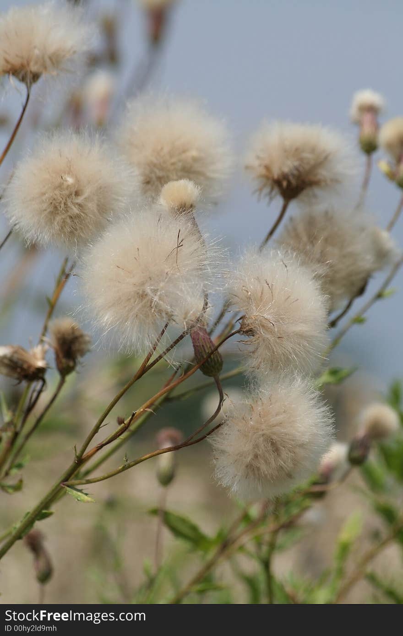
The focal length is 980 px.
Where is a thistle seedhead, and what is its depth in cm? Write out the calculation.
Location: (272, 439)
Opposite edges: (227, 487), (316, 392)
Span in the image = sqrt((316 - 227)^2 + (487 - 392)^2) = 130 px
Physical span: about 2.6 cm
Depth = focal length * physical span / span in the image = 980 * 2.6 / 130 = 19.6 cm
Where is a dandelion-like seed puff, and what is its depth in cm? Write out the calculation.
Location: (148, 277)
Opposite edges: (103, 328), (192, 225)
Span in the image = sqrt((192 - 103)^2 + (328 - 225)^2) = 136 px
Physical span: about 2.6 cm
Depth = focal length * physical span / span in the image = 980 * 2.6 / 136 = 18.7 cm
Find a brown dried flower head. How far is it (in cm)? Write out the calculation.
Location: (298, 159)
Opposite edges: (246, 158), (352, 161)
Span in the image = sqrt((352 - 246)^2 + (161 - 158)^2) = 106 px
Physical span: about 2.7 cm
Depth = focal length * physical span / span in the image = 980 * 2.7 / 106 = 25.0 cm
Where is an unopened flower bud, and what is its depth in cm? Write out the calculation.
Location: (367, 117)
Opposite edges: (366, 89), (368, 154)
Span in the image = sqrt((368 - 366)^2 + (154 - 89)^2) = 65 px
Physical span: about 2.0 cm
Depth = focal length * physical span / span in the image = 980 * 2.0 / 65 = 30.2 cm
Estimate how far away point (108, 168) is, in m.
0.209
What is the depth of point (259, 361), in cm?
19.3
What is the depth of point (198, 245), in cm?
18.8
